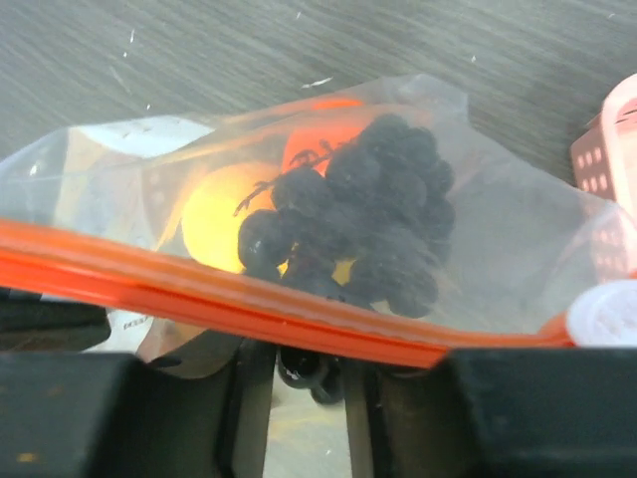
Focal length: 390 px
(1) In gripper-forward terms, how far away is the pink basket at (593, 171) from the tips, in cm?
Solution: I'd say 8.8 cm.
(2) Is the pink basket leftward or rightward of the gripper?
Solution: I'm going with right.
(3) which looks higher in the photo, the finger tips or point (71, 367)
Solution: In the photo, the finger tips appear higher than point (71, 367).
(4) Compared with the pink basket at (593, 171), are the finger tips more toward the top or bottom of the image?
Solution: The finger tips are nearer the bottom of the image than the pink basket at (593, 171).
